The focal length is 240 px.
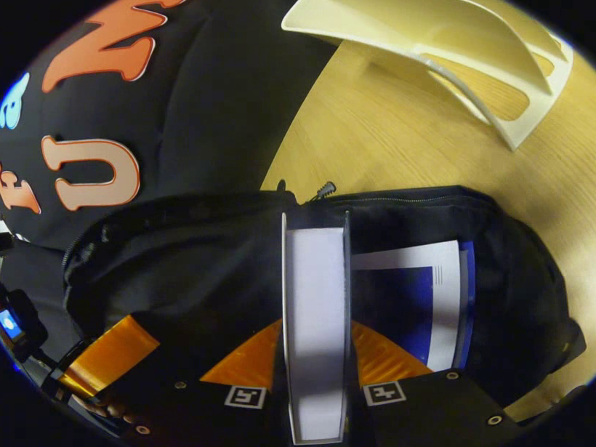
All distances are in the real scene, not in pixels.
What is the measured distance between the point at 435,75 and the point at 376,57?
0.151m

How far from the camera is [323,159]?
41.3cm

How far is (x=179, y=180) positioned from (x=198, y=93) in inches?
11.27

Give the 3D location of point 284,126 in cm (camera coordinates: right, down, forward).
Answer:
(-3.7, -28.7, 56.6)

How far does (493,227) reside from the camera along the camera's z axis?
0.136 meters

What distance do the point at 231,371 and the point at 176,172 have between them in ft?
1.975

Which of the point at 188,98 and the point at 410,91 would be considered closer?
the point at 410,91

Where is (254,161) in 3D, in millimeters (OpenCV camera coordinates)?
(-124, -200, 640)

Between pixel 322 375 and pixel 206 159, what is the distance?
596 mm

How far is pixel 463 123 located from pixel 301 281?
227 mm

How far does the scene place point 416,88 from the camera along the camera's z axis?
0.219 m

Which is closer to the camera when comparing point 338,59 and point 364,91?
point 364,91

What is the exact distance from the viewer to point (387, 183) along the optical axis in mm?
269

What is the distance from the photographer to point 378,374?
0.073 m

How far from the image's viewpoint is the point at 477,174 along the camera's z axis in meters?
0.162

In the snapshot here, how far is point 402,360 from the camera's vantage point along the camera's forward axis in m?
0.082

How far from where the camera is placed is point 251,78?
1.331ft

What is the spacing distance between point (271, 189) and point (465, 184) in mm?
535

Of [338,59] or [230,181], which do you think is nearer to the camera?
[338,59]

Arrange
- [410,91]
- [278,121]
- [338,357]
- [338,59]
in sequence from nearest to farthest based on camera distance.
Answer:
[338,357] → [410,91] → [338,59] → [278,121]

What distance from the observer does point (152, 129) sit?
411 mm

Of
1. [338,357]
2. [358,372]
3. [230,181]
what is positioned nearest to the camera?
[358,372]

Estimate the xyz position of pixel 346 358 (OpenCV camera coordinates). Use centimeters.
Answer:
(2.3, 7.3, 9.3)
